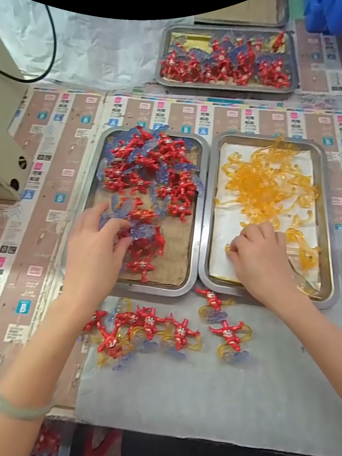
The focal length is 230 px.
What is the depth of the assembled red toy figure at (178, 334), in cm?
32.4
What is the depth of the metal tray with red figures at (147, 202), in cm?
38.9
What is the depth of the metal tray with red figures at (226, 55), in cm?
52.8
